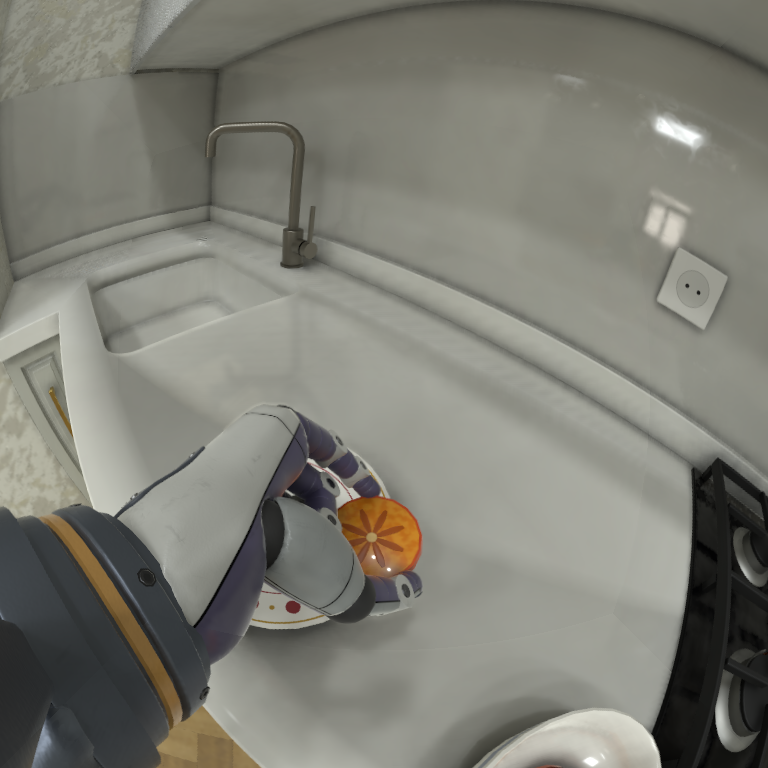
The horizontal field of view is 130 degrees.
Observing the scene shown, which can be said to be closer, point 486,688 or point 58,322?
point 486,688

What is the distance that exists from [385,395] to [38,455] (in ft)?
2.96

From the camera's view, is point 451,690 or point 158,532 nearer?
point 158,532

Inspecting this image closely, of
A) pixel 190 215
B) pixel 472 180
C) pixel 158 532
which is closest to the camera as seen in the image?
pixel 158 532

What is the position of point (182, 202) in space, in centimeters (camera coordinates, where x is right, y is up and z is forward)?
(-71.0, 64.0, 92.8)

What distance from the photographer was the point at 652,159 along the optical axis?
27.1cm

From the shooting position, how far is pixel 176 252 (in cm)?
78.1

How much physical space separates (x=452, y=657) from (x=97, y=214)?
1.31m

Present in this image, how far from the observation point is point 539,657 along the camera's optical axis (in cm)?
17.9

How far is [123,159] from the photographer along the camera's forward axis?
2.209 feet

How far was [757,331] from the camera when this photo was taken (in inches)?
9.84

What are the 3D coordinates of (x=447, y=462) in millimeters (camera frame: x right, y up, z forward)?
(64, -79, 331)

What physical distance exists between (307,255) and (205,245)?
1.382 ft

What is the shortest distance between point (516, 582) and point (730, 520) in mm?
386

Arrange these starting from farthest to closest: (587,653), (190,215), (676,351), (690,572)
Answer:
(190,215) > (676,351) > (690,572) > (587,653)

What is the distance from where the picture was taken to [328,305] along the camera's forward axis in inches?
22.44

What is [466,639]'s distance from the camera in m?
0.19

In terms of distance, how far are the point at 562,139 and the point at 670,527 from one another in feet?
1.72

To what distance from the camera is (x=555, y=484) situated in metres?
0.32

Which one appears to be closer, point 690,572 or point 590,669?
point 590,669

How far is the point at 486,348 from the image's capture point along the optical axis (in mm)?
531

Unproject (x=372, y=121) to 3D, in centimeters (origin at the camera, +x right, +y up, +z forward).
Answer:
(-2.2, 50.0, 51.1)

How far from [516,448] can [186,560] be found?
0.36m
